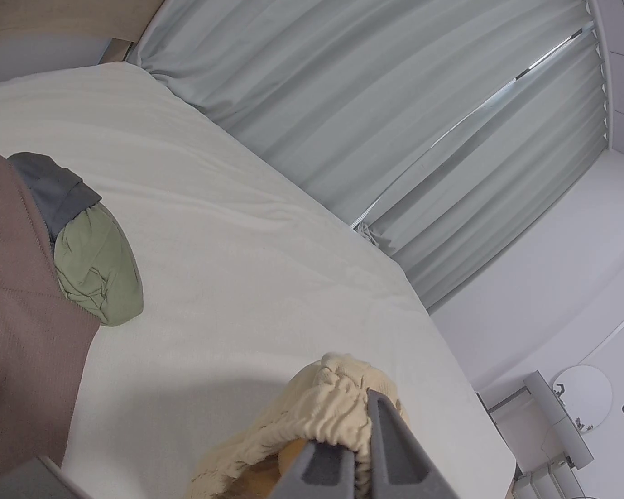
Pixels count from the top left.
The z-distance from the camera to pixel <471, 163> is 118.4 cm.
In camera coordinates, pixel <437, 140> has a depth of 113.2 cm.
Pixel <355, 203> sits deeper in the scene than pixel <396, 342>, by 68.2 cm.
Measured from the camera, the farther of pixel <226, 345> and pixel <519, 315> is pixel <519, 315>.
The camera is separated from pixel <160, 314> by 26.2 cm.
